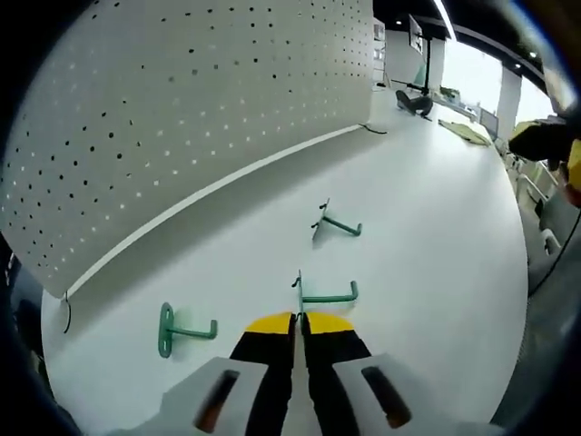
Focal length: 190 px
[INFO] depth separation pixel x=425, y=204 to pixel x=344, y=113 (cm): 12.8
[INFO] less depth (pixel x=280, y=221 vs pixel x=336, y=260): pixel x=336, y=260
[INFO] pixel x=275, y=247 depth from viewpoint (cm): 17.1
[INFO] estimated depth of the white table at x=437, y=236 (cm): 16.6
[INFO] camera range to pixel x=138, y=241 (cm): 18.1
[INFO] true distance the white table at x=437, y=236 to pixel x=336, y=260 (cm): 12.0
